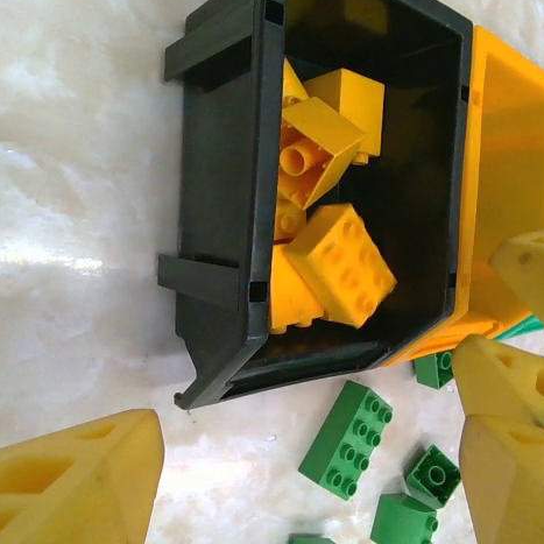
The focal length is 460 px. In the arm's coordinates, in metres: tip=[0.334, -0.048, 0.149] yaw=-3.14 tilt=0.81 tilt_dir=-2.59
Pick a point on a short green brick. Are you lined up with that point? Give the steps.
Short green brick: at (433, 479)
Where the gripper would land if lowered vertically: (99, 331)
Offset right in the image ≈ 0.234 m
Offset up in the image ≈ -0.141 m
Image right, in the arm's axes = (cos(yaw), sin(yaw)) = (cos(-3.14), sin(-3.14)) = (-1.000, -0.002)
Image up, in the arm's axes = (-sin(yaw), cos(yaw)) = (0.002, -1.000)
Move = offset right × image right + offset up × image up = 0.234 × (-1.000, -0.002) + (-0.141) × (0.002, -1.000) = (-0.234, 0.141) m
Target = tip + move = (0.334, -0.048) + (-0.234, 0.141) = (0.100, 0.093) m
Length of the move = √((-0.234)² + 0.141²) = 0.273 m
Lined up (within 0.02 m)? 0.273 ≥ 0.02, so no
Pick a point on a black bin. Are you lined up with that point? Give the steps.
Black bin: at (391, 34)
Where the gripper would land if lowered vertically: (99, 331)
Offset right in the image ≈ 0.112 m
Offset up in the image ≈ 0.136 m
Image right, in the arm's axes = (cos(yaw), sin(yaw)) = (cos(-3.14), sin(-3.14)) = (-1.000, -0.002)
Image up, in the arm's axes = (-sin(yaw), cos(yaw)) = (0.002, -1.000)
Move = offset right × image right + offset up × image up = 0.112 × (-1.000, -0.002) + 0.136 × (0.002, -1.000) = (-0.112, -0.136) m
Target = tip + move = (0.334, -0.048) + (-0.112, -0.136) = (0.222, -0.184) m
Length of the move = √((-0.112)² + (-0.136)²) = 0.176 m
Lined up (within 0.02 m)? 0.176 ≥ 0.02, so no
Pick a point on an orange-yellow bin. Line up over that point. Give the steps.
Orange-yellow bin: at (518, 104)
Where the gripper would land if lowered vertically: (99, 331)
Offset right in the image ≈ 0.237 m
Offset up in the image ≈ 0.128 m
Image right, in the arm's axes = (cos(yaw), sin(yaw)) = (cos(-3.14), sin(-3.14)) = (-1.000, -0.002)
Image up, in the arm's axes = (-sin(yaw), cos(yaw)) = (0.002, -1.000)
Move = offset right × image right + offset up × image up = 0.237 × (-1.000, -0.002) + 0.128 × (0.002, -1.000) = (-0.237, -0.128) m
Target = tip + move = (0.334, -0.048) + (-0.237, -0.128) = (0.097, -0.176) m
Length of the move = √((-0.237)² + (-0.128)²) = 0.269 m
Lined up before moving (within 0.02 m)? 0.269 ≥ 0.02, so no
